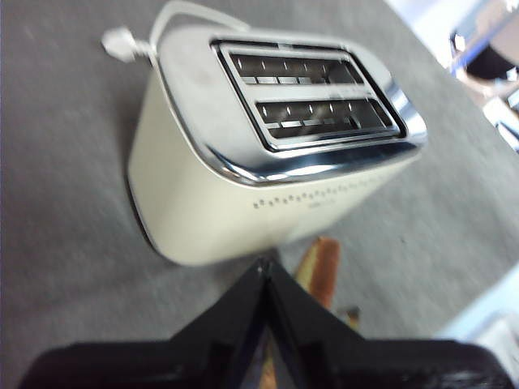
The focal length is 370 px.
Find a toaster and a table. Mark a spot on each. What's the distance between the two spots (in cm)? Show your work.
Toaster: pixel (212, 186), depth ~ 24.8 cm
Table: pixel (66, 244), depth ~ 34.0 cm
Difference in the image plane ~ 15.6 cm
Depth difference = 34.0 - 24.8 = 9.2 cm
Total distance = sqrt(difference in the image plane**2 + depth difference**2) = sqrt(15.6**2 + 9.2**2) = 18.1 cm
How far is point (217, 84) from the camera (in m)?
0.265
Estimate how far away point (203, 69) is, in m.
0.267
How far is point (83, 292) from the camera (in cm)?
32.6
